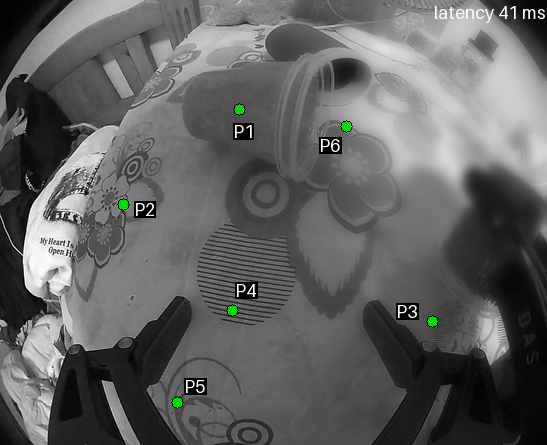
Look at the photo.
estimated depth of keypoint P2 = 5.0 inches.
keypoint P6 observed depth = 6.0 inches.
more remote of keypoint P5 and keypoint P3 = Keypoint P3.
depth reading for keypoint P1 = 3.5 inches.
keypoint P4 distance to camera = 4.5 inches.
